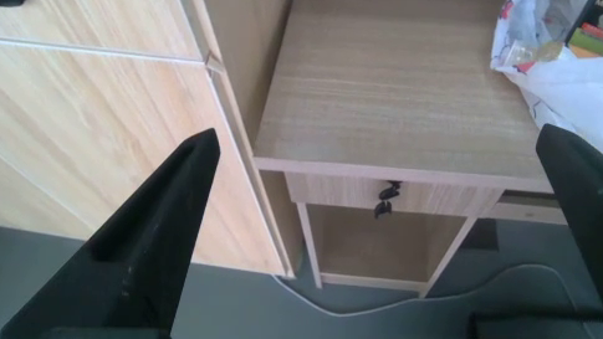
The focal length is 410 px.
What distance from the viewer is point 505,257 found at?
109.2 centimetres

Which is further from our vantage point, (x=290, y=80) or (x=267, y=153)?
(x=290, y=80)

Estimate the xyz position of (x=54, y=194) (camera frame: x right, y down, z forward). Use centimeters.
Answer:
(-47.6, 4.7, 84.0)

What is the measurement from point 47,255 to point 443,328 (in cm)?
111.0

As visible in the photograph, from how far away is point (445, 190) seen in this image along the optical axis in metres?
0.52

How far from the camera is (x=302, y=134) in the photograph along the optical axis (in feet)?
1.64

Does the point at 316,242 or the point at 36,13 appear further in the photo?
the point at 316,242

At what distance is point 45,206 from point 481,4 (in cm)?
92.8

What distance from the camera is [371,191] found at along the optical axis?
0.54 meters

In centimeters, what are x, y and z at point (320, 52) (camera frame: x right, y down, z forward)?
(2.4, -16.2, 57.1)

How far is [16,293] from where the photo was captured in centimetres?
119.8

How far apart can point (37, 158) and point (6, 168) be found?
11.6cm

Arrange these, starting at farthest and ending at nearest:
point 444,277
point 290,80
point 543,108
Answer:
point 444,277
point 290,80
point 543,108

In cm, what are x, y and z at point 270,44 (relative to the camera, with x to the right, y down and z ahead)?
(-4.5, -17.7, 58.7)

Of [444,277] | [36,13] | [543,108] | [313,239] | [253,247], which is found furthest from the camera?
[444,277]

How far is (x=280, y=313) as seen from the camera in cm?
107.3

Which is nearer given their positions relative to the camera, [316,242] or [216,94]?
[216,94]

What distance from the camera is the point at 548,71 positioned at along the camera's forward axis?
1.467 ft

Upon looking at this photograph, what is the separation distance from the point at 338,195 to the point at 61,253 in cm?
102.9

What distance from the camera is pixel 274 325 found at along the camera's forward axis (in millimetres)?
1059

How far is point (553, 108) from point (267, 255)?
64.0cm

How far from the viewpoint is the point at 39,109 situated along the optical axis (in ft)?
1.87

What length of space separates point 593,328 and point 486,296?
0.857ft
